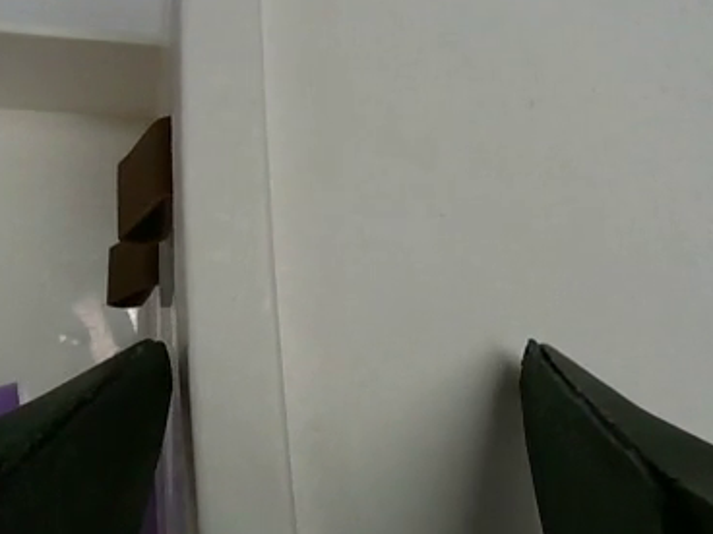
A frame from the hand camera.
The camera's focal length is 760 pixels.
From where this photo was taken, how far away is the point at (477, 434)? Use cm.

14.5

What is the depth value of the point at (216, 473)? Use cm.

11.0

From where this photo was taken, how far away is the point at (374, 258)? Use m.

0.150

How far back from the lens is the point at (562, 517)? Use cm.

11.9

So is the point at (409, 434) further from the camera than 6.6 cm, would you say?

yes

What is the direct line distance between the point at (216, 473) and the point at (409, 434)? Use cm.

4.4

